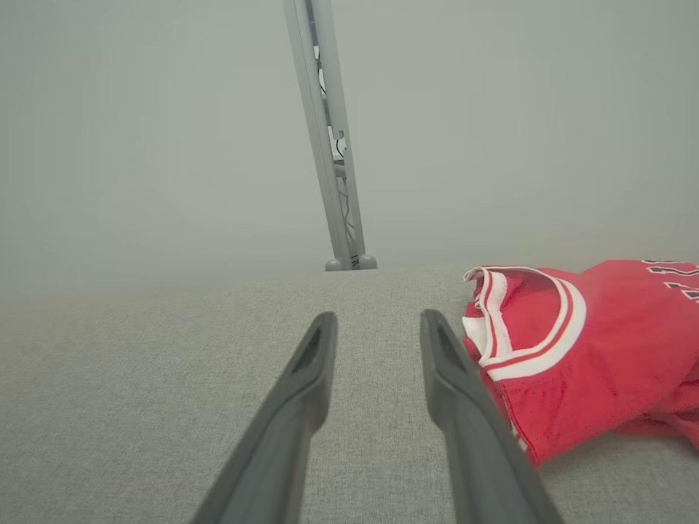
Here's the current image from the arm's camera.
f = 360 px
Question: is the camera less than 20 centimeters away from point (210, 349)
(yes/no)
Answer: No.

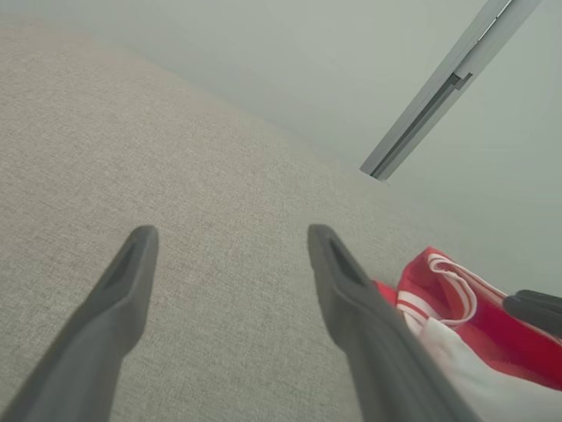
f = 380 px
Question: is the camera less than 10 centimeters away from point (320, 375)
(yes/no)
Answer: No.

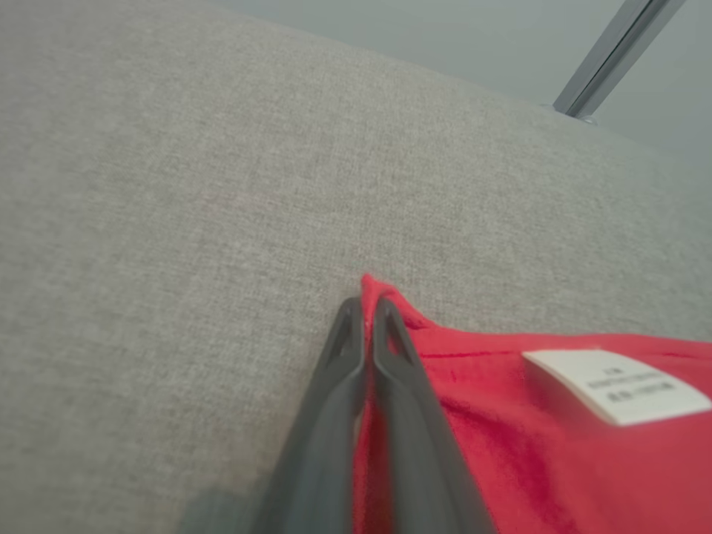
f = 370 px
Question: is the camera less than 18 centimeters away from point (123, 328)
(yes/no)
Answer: Yes.

